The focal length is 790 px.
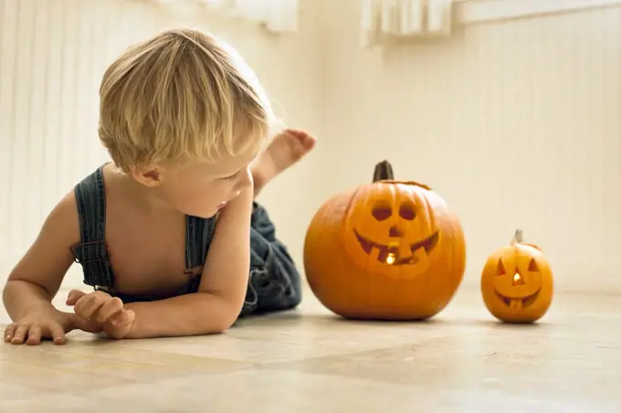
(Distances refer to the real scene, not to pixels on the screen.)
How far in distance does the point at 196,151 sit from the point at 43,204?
126 cm

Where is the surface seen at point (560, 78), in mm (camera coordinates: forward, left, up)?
(2311, -727, 374)

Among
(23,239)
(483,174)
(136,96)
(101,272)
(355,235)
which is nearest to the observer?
(136,96)

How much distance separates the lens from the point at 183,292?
1122mm

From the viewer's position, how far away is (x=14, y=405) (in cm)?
55

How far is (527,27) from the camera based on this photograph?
2.37 metres

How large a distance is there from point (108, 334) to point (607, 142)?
5.59 ft

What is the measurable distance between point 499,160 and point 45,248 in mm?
1660

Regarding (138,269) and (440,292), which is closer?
(138,269)

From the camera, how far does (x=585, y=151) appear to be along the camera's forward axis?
2.27m

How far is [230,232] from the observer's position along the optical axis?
3.59ft

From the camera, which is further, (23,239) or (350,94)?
(350,94)

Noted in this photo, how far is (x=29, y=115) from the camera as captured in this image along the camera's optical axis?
1.98 meters

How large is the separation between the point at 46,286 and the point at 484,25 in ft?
5.80

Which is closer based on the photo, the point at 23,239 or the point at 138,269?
the point at 138,269

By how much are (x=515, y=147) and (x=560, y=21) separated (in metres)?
0.39

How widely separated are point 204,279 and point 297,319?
0.28 metres

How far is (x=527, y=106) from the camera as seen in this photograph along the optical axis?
2.37m

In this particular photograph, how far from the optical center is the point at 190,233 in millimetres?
1079

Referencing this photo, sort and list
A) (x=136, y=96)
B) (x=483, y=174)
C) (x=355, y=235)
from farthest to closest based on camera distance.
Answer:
1. (x=483, y=174)
2. (x=355, y=235)
3. (x=136, y=96)

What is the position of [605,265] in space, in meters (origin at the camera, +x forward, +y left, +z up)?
(2.25, -0.84, -0.17)

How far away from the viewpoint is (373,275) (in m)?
1.27

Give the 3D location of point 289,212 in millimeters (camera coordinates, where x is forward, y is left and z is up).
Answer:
(2721, 70, -20)
